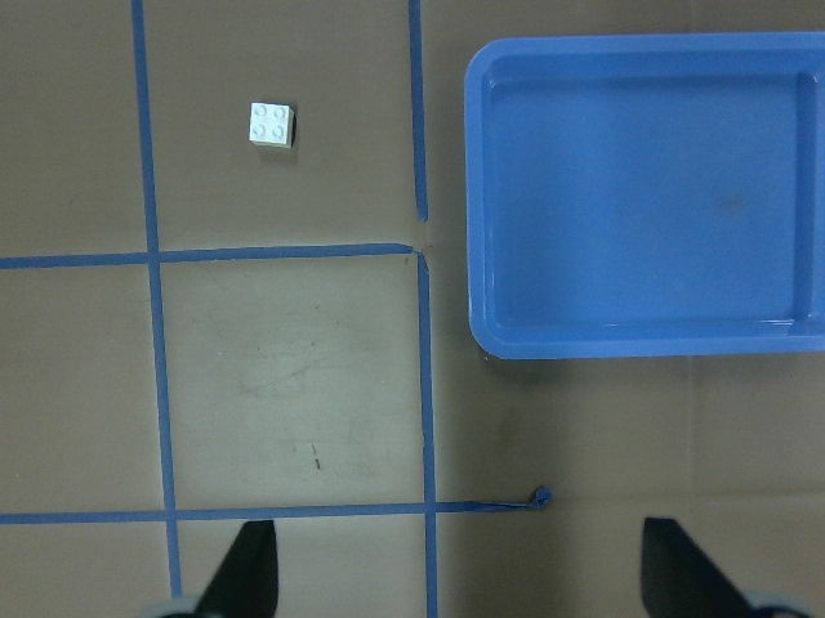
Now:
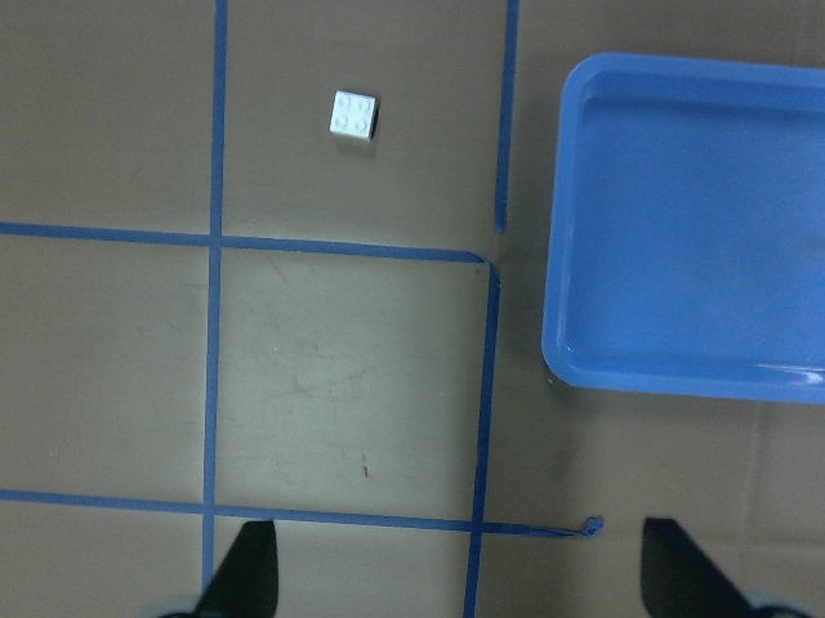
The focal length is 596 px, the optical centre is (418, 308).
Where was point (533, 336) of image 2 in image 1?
[464, 317]
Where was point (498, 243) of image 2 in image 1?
[422, 232]
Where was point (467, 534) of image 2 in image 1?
[421, 516]
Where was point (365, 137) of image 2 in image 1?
[283, 143]
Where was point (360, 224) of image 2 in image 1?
[288, 226]
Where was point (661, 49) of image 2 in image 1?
[555, 33]
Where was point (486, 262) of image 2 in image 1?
[413, 251]
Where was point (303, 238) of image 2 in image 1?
[236, 245]
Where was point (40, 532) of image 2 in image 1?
[12, 552]
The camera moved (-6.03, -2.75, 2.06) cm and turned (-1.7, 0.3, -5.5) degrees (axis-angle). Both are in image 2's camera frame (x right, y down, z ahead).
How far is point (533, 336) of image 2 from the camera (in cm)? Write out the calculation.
In image 1: (464, 317)
Lens distortion: small
With the camera's turn undone = (464, 317) rotated by (1.7, -0.3, 5.5) degrees = (461, 304)
Disparity in x = 461 - 533 = -72 px
Pixels from centre = 461 - 418 = 43 px
Depth = (focal length * move right - pixels from centre * move ahead) / disparity = (596 * (-6.03) - 43 * 2.06) / (-72) = (-3593.88 - 88.58) / (-72) = -3682.46 / (-72) = 51.1 cm
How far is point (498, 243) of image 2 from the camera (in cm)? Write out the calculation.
In image 1: (422, 232)
Lens distortion: small
With the camera's turn undone = (422, 232) rotated by (1.7, -0.3, 5.5) degrees = (427, 215)
Disparity in x = 427 - 498 = -71 px
Pixels from centre = 427 - 418 = 9 px
Depth = (focal length * move right - pixels from centre * move ahead) / disparity = (596 * (-6.03) - 9 * 2.06) / (-71) = (-3593.88 - 18.54) / (-71) = -3612.42 / (-71) = 50.9 cm
